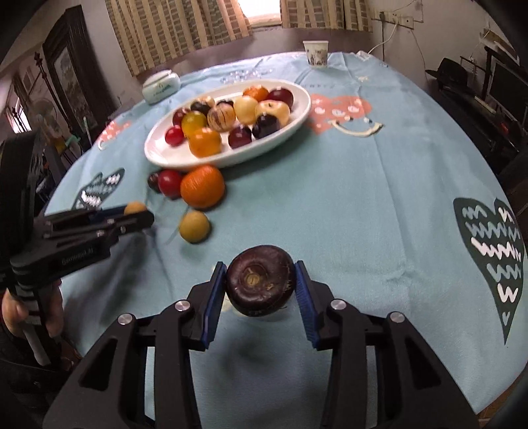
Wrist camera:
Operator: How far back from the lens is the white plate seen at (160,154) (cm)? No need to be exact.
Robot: ~26 centimeters
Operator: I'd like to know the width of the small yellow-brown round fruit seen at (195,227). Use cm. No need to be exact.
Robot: ~3 centimeters
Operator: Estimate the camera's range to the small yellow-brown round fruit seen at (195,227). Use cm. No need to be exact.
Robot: ~17 centimeters
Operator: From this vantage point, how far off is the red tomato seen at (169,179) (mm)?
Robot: ~203 millimeters
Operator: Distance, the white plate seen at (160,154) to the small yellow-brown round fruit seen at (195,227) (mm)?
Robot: ~168 millimeters
